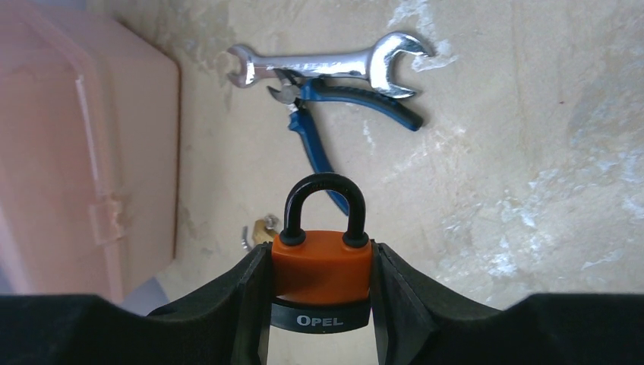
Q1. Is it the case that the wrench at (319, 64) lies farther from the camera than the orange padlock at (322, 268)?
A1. yes

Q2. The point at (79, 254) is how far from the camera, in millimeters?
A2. 442 millimeters

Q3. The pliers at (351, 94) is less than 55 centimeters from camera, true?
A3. yes

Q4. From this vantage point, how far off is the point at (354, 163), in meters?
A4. 0.304 meters

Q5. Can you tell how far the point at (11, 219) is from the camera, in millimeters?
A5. 359 millimeters

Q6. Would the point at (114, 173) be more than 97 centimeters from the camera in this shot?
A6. no

